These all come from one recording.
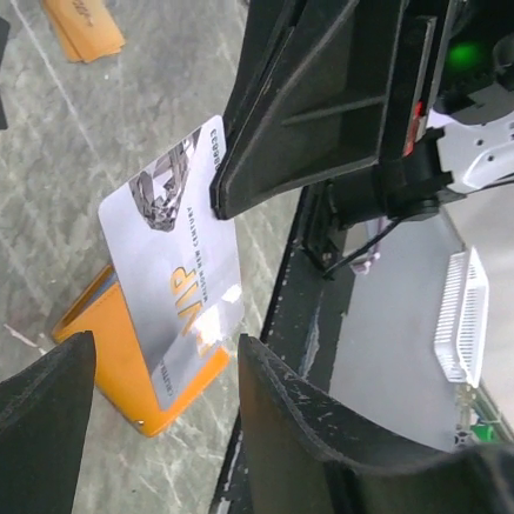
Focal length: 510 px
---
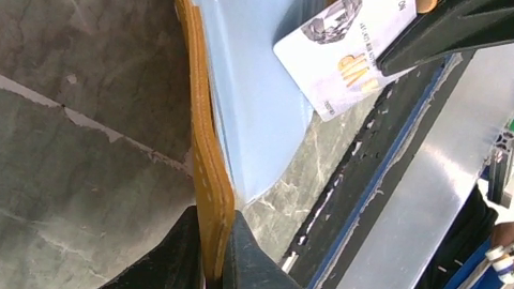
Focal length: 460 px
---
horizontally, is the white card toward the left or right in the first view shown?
left
